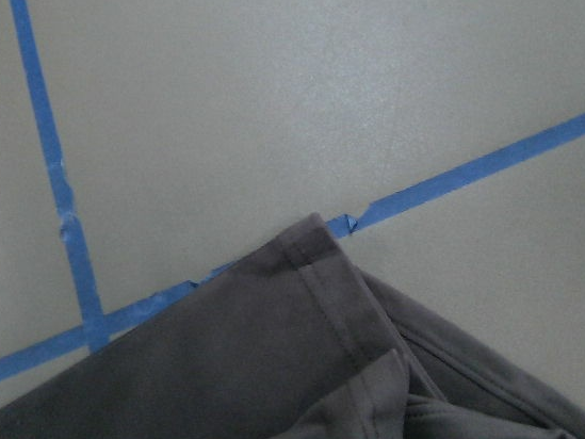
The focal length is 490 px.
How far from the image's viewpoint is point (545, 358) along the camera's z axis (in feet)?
0.650

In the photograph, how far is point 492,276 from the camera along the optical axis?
0.213 m

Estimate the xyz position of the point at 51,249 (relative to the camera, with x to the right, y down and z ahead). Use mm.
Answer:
(-118, 15, 243)

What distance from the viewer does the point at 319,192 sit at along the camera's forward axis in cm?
23.7

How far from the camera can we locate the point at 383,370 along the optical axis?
0.198 metres

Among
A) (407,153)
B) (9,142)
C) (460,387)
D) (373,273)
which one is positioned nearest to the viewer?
(460,387)

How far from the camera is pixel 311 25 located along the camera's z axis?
0.906 ft

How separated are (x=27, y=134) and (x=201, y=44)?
10.9cm

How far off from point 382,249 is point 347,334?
0.041 metres

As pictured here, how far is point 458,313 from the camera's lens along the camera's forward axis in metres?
0.208

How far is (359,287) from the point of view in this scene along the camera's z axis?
21.7 centimetres

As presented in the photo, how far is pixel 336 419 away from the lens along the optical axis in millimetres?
199

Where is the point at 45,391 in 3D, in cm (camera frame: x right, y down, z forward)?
(-10.8, 7.5, 21.6)

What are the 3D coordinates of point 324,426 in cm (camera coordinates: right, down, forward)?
(1.3, 8.4, 20.1)

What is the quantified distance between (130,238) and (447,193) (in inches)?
6.01

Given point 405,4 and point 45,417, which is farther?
point 405,4

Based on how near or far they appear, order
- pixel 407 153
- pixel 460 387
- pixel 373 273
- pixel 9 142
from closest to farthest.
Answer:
pixel 460 387
pixel 373 273
pixel 407 153
pixel 9 142

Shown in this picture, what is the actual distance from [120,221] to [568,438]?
0.212 m

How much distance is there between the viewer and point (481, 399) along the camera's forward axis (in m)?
0.195

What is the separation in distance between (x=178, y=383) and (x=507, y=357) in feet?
0.447

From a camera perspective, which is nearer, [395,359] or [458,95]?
[395,359]

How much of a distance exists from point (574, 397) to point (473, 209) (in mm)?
85

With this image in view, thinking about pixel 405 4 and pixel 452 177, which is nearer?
pixel 452 177
